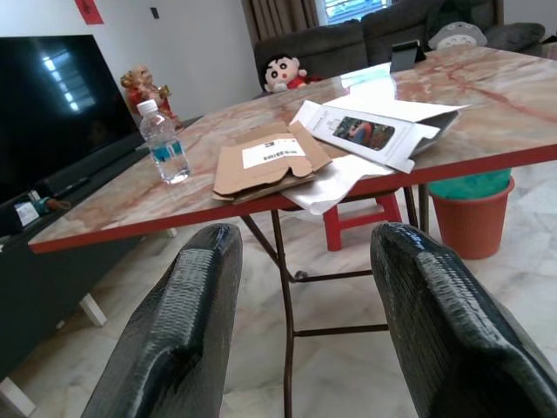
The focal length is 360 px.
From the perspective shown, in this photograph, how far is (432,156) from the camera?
1.280 ft

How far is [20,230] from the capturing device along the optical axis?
1134 millimetres

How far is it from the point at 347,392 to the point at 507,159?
0.777 m

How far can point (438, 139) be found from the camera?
42.7 centimetres

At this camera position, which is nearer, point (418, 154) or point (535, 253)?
point (418, 154)

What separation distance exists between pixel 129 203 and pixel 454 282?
58.8 centimetres

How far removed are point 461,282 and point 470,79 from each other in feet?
2.285

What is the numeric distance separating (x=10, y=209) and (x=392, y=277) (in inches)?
54.45

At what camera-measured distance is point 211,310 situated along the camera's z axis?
0.061m

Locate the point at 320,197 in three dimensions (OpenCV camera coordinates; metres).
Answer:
(0.041, -0.011, 0.374)

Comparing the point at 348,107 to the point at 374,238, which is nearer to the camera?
the point at 374,238

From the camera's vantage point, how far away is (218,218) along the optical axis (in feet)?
1.483

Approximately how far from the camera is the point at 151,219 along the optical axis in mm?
477

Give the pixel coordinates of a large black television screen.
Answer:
(51,113)

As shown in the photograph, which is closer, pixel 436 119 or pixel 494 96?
pixel 436 119

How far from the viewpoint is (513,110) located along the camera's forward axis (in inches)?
17.68

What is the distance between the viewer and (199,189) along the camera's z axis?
530mm

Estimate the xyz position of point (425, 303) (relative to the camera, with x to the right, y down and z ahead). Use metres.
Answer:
(0.026, 0.017, 0.065)
